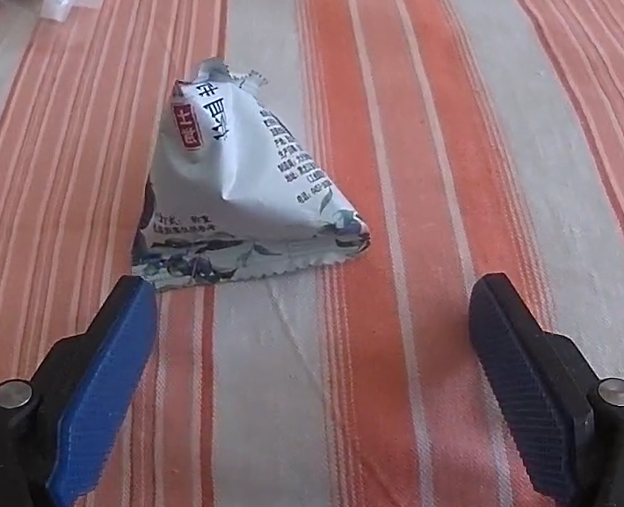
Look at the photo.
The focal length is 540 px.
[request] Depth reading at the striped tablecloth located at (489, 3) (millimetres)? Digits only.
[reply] 174
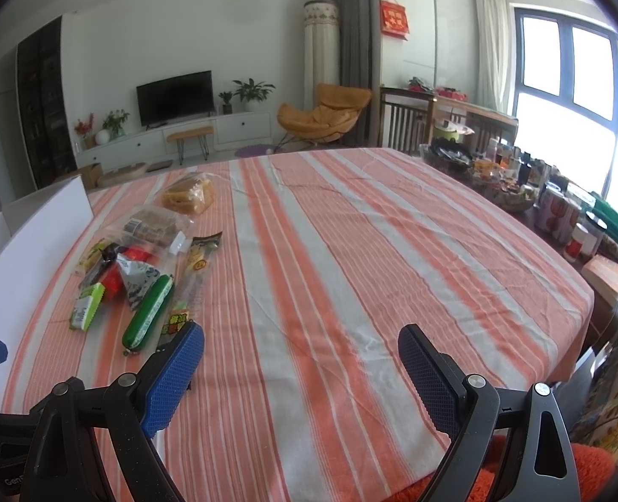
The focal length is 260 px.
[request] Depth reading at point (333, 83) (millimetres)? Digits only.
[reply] 2407
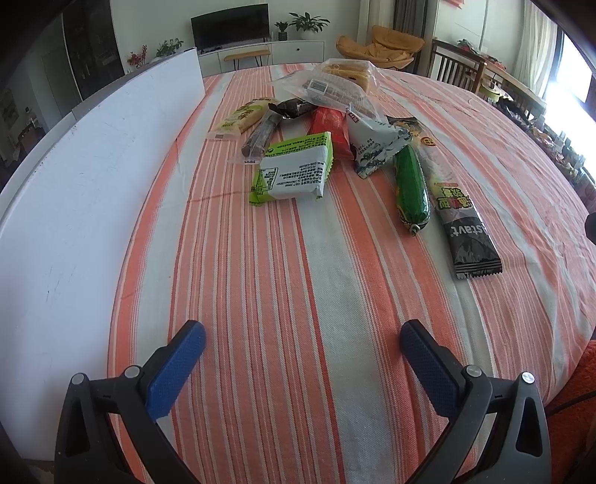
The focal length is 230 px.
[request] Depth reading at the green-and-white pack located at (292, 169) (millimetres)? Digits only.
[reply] 145
